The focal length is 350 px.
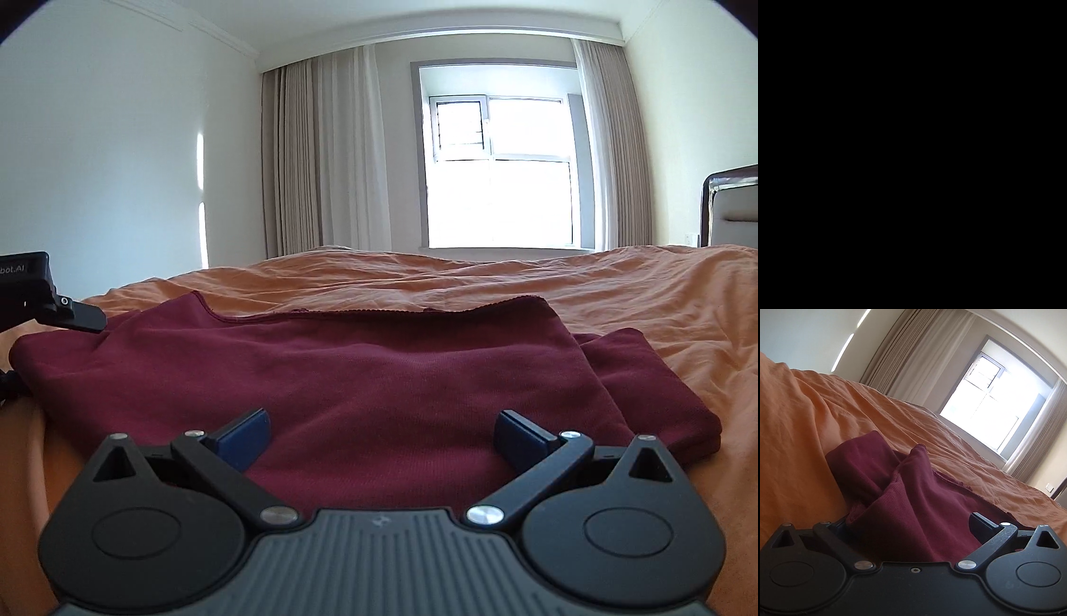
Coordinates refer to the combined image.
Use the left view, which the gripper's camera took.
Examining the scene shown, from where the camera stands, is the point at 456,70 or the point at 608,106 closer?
the point at 608,106

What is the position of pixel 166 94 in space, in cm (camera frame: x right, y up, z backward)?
(-142.3, 153.9, -158.0)

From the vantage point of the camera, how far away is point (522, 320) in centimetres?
27.0

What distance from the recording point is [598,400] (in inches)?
5.79

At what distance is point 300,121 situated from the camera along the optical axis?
2629mm

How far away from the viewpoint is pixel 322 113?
2589 millimetres

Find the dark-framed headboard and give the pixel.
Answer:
(730, 209)

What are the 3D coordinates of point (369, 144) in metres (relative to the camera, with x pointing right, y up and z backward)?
(-0.109, 1.489, -2.557)

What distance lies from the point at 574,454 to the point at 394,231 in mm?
2830

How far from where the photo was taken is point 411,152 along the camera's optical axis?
2594 millimetres

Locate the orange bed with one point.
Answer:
[640,294]

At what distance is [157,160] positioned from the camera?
1668 mm

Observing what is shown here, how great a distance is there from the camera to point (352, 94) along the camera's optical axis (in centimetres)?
248.1

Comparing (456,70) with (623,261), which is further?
(456,70)

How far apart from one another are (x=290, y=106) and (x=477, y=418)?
3308mm

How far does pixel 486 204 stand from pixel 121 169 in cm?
304.4

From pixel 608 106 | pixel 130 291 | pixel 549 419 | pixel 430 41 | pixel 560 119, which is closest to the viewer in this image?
pixel 549 419

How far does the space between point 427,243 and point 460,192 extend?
0.873m

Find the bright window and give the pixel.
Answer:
(502,171)

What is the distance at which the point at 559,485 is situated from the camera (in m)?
0.068
